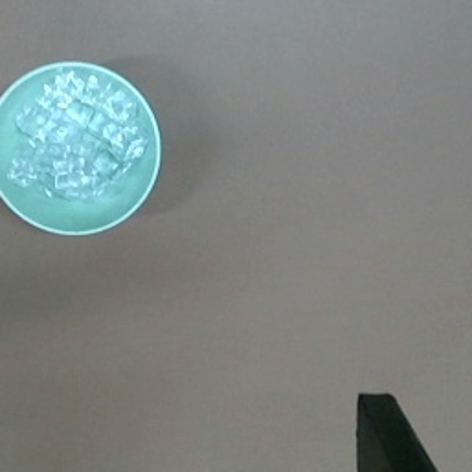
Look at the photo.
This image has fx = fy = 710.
### How far are the bowl @ column 0, row 151 and the ice @ column 78, row 140 from each other?
About 6.0 centimeters, straight-line.

### Tell me the width of the ice in the real world.
Just about 11.0 centimeters.

### please estimate depth for the ice
That's 57.0 centimeters.

